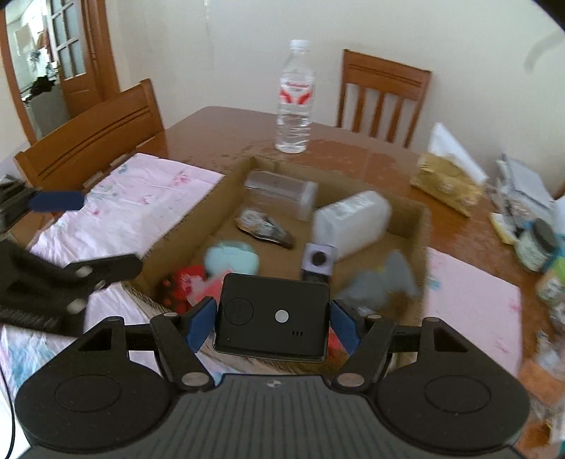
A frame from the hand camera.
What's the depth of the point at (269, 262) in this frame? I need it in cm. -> 30.4 cm
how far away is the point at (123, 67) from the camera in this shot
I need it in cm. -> 135.9 cm
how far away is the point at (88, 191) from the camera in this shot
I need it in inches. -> 16.4 in
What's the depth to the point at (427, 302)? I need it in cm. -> 27.8 cm
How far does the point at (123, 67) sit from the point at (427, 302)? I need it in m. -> 2.147 m
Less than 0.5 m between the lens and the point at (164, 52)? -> no
